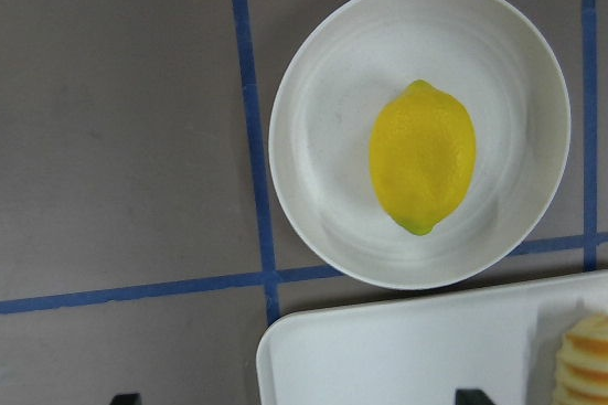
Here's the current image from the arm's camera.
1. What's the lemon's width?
0.071 meters
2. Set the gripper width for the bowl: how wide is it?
0.197 meters
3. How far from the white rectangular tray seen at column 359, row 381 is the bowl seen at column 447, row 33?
0.256 meters
